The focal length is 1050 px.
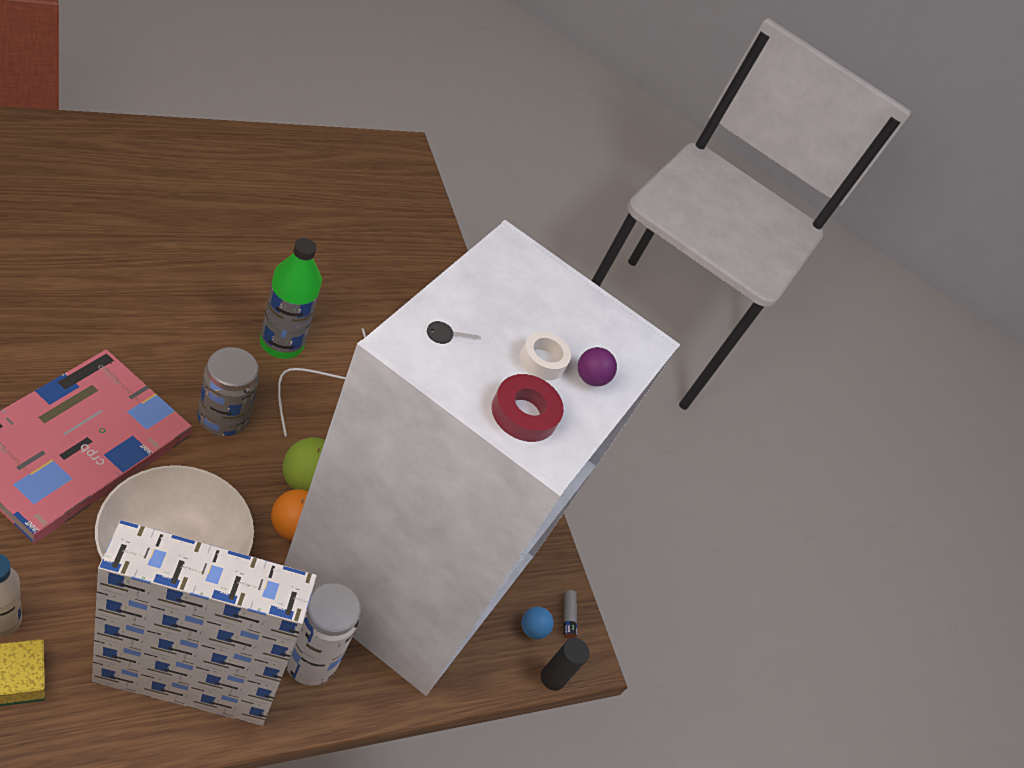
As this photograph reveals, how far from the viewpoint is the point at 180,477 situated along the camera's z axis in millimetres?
1343

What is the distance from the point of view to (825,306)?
11.009 ft

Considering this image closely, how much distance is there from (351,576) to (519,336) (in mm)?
384

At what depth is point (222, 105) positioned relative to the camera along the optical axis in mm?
3017

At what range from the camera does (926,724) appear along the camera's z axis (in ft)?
8.135

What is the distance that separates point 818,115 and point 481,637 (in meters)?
1.784

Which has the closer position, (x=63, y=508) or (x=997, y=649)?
(x=63, y=508)

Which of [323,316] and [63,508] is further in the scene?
[323,316]

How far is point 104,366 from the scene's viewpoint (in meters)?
1.430

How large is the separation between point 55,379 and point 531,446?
749 millimetres

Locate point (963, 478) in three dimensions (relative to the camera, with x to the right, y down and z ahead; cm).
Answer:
(132.1, 27.7, 306.1)

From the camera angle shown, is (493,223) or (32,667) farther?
(493,223)

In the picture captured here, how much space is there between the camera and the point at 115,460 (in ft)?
4.425

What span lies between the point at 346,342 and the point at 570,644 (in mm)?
596

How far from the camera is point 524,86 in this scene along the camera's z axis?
3569 millimetres

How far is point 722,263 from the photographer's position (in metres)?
2.554

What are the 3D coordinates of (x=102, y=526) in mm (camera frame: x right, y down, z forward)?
(-496, 172, 1266)
